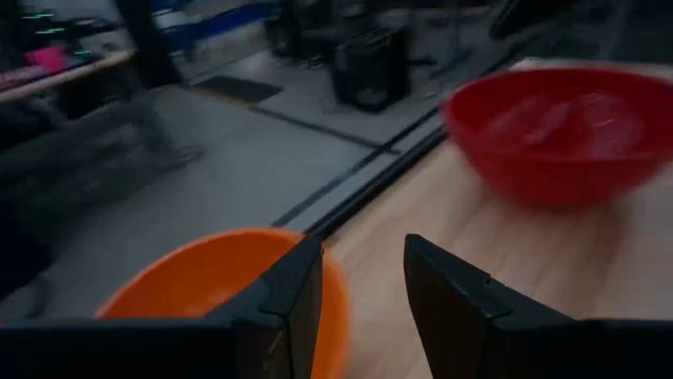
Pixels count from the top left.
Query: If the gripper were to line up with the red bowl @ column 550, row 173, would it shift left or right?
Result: Hmm, right.
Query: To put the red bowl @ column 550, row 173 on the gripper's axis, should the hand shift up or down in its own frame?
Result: It's down.
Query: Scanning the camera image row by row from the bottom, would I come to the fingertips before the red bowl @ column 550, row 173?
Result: Yes.
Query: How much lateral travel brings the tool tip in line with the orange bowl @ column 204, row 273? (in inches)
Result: Looks like 5.8in left.
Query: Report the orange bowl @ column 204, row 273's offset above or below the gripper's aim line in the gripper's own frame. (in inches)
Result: Nudge it 5.4in down.
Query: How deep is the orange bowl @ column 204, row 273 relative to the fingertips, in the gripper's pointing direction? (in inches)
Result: Roughly 7.7in.
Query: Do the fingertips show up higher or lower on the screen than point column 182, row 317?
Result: The fingertips are higher in the frame.
